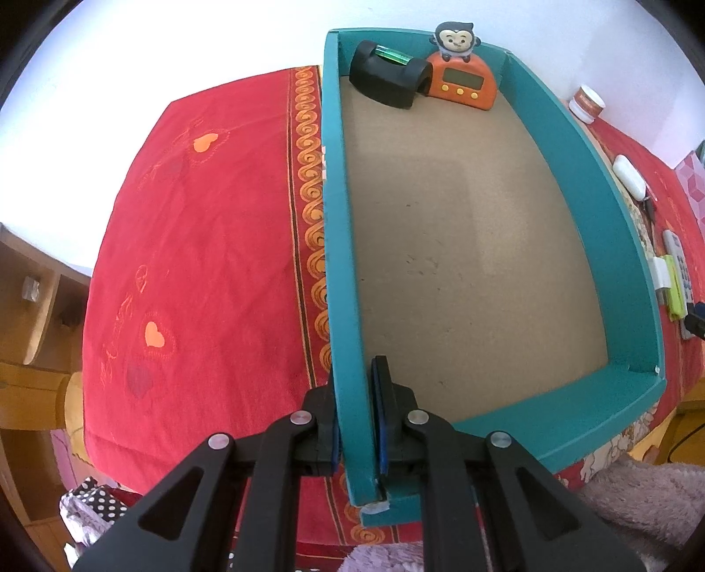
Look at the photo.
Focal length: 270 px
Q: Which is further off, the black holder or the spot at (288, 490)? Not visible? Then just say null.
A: the black holder
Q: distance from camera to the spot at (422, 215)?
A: about 153mm
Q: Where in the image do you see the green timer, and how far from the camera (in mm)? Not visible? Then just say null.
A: null
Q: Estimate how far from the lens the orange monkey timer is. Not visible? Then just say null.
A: about 162mm
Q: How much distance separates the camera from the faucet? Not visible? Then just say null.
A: null
